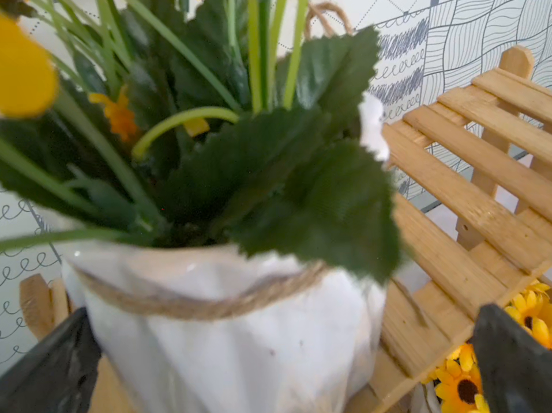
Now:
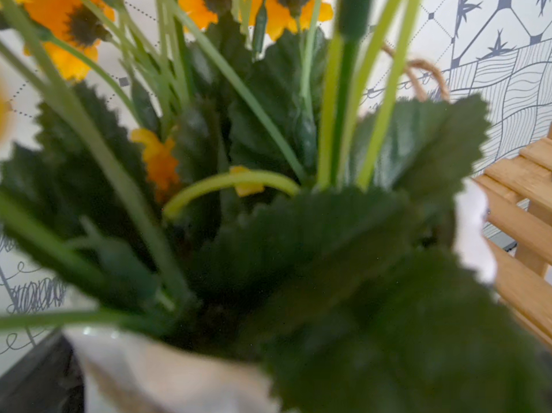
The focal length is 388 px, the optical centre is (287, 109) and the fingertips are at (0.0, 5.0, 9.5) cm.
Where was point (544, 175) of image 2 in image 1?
[489, 100]
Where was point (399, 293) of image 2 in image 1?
[321, 176]
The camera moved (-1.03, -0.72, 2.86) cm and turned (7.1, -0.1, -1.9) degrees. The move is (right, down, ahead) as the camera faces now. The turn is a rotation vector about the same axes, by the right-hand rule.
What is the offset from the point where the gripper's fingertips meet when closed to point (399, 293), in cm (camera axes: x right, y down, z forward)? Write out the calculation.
In image 1: (321, 176)
Lens distortion: small, but non-square pixels can throw off triangulation
Estimated depth ≈ 5.9 cm
Right of the camera ≈ 1.7 cm
Down from the camera ≈ 2.6 cm
Offset = (right, down, depth) − fingertips = (1.7, 2.6, 5.9) − (0.0, 5.0, 9.5) = (1.7, -2.4, -3.6) cm
Would closing now pinch that exact spot? no
